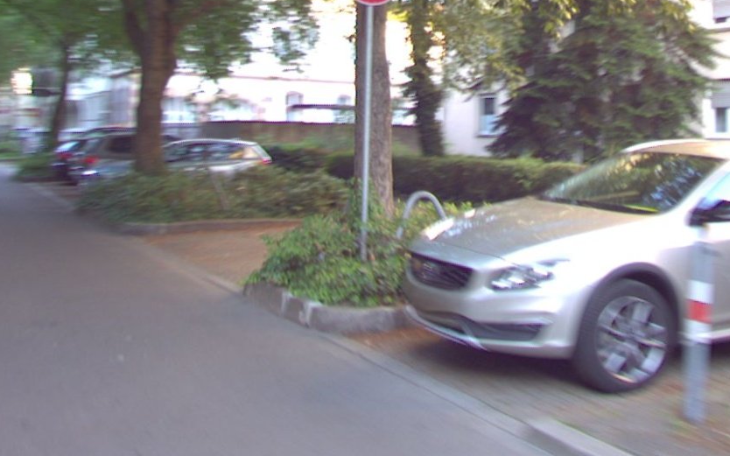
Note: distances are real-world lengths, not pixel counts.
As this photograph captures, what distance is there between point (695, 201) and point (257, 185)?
12.9m

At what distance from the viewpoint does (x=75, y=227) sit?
16.1m

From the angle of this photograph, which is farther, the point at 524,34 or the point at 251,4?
the point at 251,4

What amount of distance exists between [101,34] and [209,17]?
5.63 m

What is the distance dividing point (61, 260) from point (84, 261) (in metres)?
0.28

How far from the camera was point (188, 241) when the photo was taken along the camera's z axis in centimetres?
1367

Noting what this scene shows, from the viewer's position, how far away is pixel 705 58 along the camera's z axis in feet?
64.7

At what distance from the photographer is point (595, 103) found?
62.8ft

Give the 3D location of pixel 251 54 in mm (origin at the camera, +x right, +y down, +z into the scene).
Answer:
(-3114, -4684, 24127)

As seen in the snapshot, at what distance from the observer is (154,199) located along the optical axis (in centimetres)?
1470

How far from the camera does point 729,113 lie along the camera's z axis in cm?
2200

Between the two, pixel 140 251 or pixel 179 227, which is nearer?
pixel 140 251

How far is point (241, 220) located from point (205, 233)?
2.88 feet

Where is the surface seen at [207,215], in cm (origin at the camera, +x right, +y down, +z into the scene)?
(-255, -23, 1471)

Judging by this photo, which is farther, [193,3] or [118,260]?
[193,3]

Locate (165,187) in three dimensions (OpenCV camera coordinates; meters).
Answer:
(-3.25, -0.68, 14.70)

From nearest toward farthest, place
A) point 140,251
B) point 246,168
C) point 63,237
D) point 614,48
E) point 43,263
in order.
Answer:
point 43,263 < point 140,251 < point 63,237 < point 614,48 < point 246,168

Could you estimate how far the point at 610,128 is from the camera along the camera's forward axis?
1848cm

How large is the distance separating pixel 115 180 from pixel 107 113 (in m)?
35.5

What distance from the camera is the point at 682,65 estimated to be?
19904mm

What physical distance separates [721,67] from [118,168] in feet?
49.0

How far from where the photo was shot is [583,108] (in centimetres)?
1904

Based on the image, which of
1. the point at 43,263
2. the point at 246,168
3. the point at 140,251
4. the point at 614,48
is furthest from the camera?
the point at 246,168
